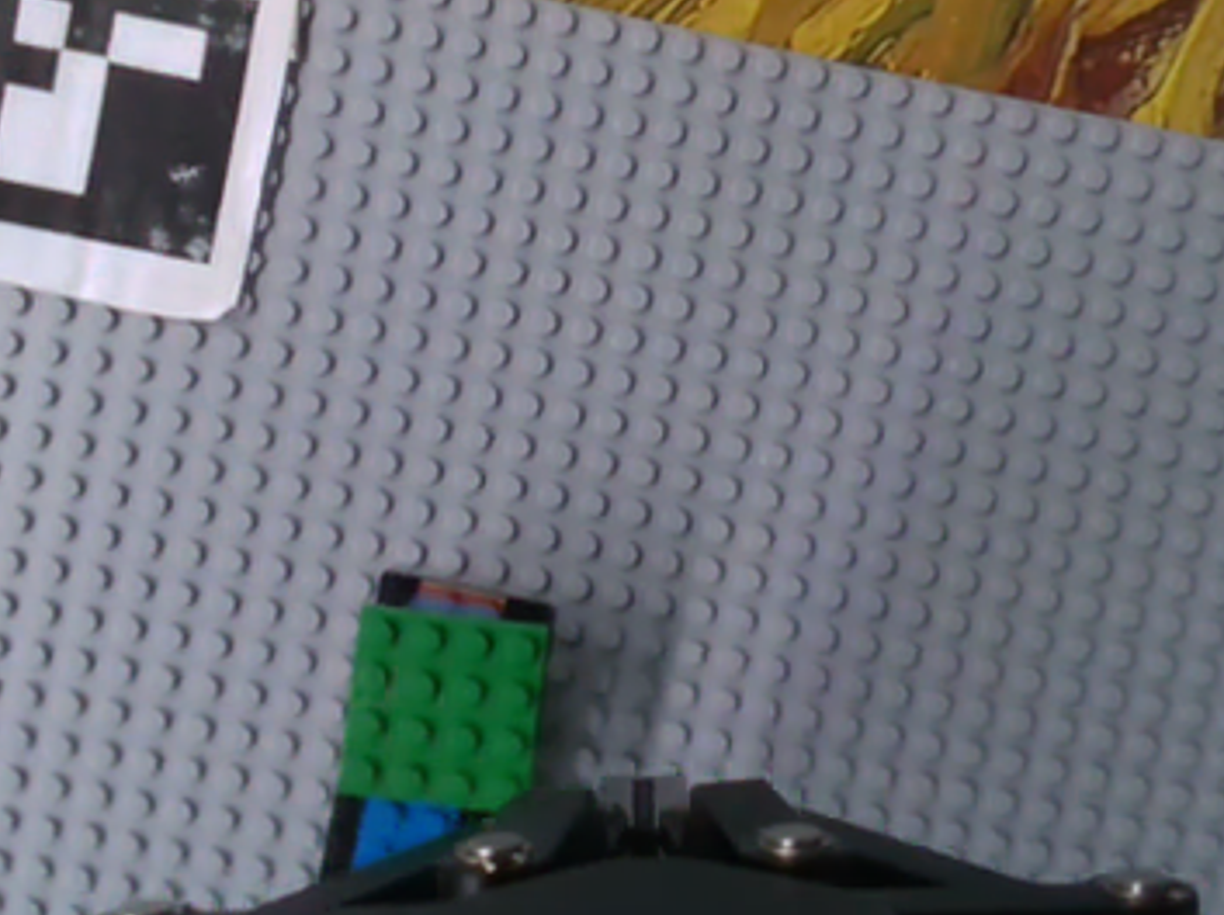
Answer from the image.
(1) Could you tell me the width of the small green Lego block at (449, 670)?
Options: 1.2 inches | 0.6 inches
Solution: 1.2 inches
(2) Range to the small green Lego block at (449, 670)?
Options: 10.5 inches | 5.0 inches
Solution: 10.5 inches
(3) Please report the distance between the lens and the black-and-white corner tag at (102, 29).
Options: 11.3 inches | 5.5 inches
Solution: 11.3 inches
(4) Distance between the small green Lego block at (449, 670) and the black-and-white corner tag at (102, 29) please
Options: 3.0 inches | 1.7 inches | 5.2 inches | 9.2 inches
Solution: 5.2 inches
